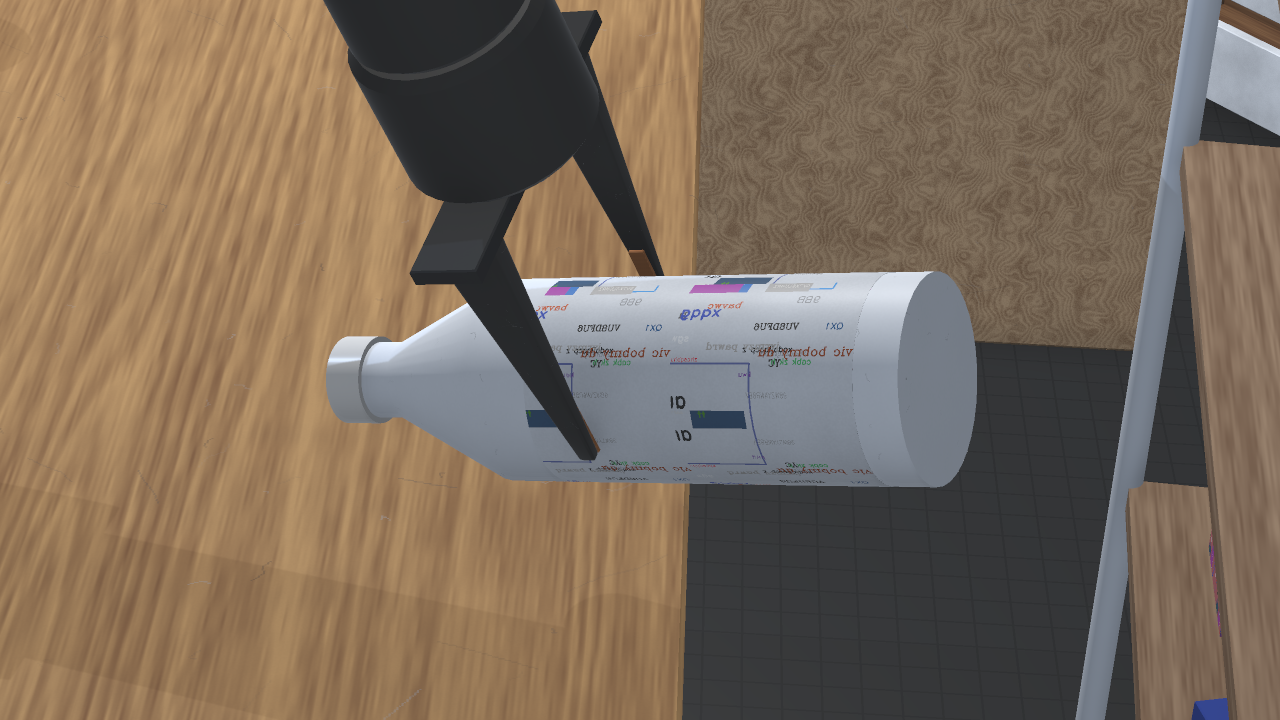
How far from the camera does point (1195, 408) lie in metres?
2.630

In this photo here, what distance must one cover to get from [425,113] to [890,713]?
141.7cm

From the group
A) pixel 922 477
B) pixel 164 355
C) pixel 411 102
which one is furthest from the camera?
pixel 164 355

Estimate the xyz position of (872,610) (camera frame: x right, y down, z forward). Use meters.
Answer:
(0.177, 0.191, 2.365)

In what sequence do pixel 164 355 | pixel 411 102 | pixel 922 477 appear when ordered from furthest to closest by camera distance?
pixel 164 355
pixel 922 477
pixel 411 102

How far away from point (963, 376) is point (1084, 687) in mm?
1175

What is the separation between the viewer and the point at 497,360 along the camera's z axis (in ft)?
3.305

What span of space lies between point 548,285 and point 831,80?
157.2cm

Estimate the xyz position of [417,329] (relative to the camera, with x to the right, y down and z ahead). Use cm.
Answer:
(-9.0, -1.2, 125.3)

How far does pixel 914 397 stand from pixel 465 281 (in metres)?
0.146

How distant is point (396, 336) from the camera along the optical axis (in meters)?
1.248

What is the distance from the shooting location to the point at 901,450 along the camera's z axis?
0.951 m

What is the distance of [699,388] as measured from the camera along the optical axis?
97.4 cm

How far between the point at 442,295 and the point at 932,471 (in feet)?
1.177

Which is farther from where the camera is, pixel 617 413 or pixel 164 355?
pixel 164 355

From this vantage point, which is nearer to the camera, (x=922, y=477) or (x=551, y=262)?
(x=922, y=477)

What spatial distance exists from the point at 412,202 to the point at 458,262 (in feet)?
1.411

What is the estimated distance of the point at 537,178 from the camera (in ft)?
3.027

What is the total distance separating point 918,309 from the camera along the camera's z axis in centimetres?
95.8

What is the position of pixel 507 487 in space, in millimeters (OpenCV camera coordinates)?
(-50, 48, 1161)

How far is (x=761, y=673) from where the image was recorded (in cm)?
229.2

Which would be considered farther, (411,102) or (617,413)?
(617,413)

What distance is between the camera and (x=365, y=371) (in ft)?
3.460
